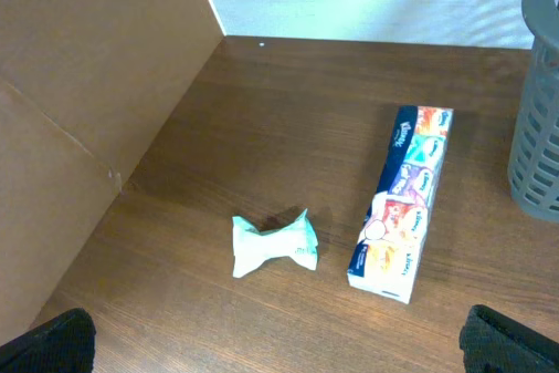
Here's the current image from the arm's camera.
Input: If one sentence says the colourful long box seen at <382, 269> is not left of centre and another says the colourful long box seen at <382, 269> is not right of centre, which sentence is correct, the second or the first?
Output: the first
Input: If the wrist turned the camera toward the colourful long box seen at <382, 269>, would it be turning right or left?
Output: right
